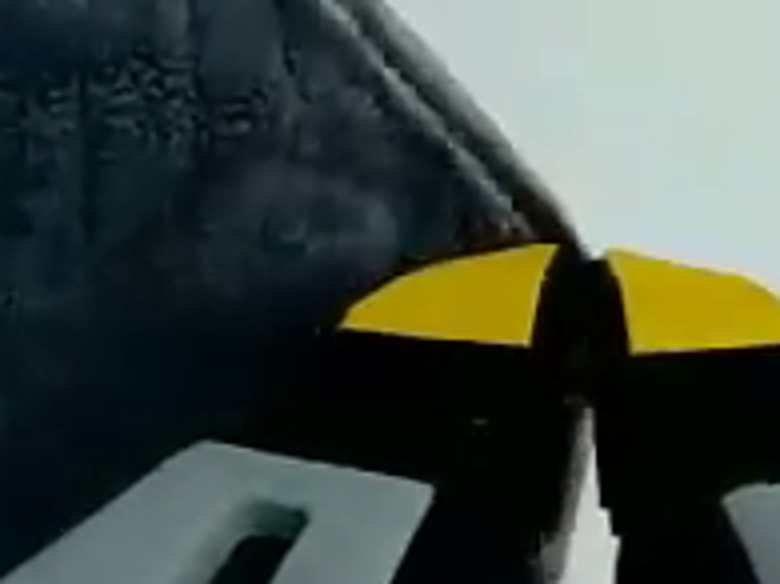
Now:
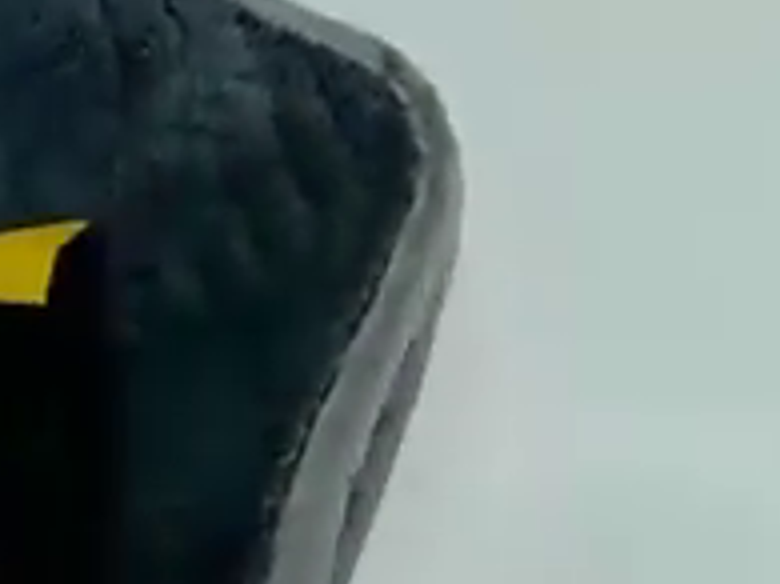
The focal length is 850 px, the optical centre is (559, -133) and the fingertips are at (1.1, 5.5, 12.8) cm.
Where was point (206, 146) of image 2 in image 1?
[289, 278]
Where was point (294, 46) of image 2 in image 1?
[446, 166]
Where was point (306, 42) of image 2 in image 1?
[457, 164]
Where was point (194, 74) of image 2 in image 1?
[300, 166]
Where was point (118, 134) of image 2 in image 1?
[159, 226]
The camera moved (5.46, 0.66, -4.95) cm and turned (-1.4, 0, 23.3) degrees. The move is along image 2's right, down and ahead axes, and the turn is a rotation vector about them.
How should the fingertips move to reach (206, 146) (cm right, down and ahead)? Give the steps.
Match in image 1: (289, 278)
Lens distortion: too large to triangulate
Depth ~ 14.8 cm
Right of the camera ~ -6.8 cm
Down from the camera ~ 5.4 cm
From the fingertips = (right, down, depth) - fingertips = (-6.8, 5.4, 14.8) - (1.1, 5.5, 12.8) = (-7.9, -0.1, 2.0) cm
Between the fingers? no
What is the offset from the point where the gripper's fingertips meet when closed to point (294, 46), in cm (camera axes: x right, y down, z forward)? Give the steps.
Match in image 1: (446, 166)
Lens distortion: large, but it mostly cancels out here
With the camera's turn undone = (446, 166) rotated by (1.4, 0, -23.3) degrees = (569, 163)
Parallax in x = 569 - 294 = 275 px
Pixels from centre = 569 - 559 = 10 px
Depth = (focal length * move right - pixels from centre * move ahead) / parallax = (850 * 5.46 - 10 * (-4.95)) / 275 = (4641 - (-49.5)) / 275 = 4690.5 / 275 = 17.1 cm
Right of the camera ~ -5.6 cm
Down from the camera ~ 3.8 cm
From the fingertips = (right, down, depth) - fingertips = (-5.6, 3.8, 17.1) - (1.1, 5.5, 12.8) = (-6.7, -1.7, 4.3) cm
Between the fingers? no
